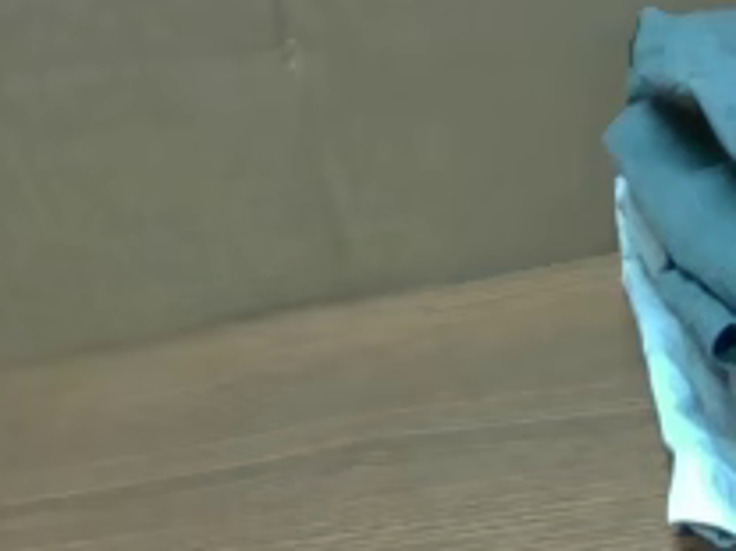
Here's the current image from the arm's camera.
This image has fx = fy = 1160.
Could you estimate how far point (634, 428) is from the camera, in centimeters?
46.4 centimeters.
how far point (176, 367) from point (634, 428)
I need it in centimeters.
26.7 centimeters.
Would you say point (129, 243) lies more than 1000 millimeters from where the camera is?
No.
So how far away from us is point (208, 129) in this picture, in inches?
24.4 inches.
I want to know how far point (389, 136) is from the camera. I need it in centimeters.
61.6 centimeters.
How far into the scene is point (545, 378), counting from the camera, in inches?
20.4 inches.
